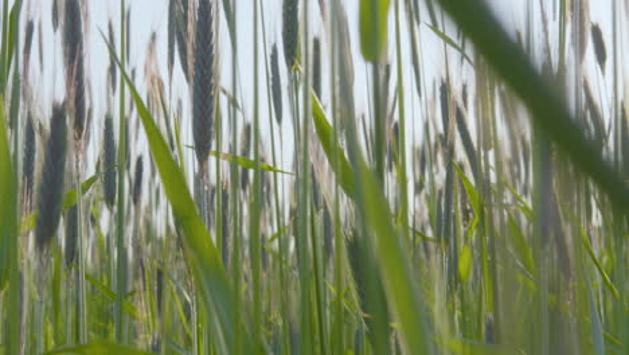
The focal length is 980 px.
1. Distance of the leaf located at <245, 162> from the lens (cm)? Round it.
70
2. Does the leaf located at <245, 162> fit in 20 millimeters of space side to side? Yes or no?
yes
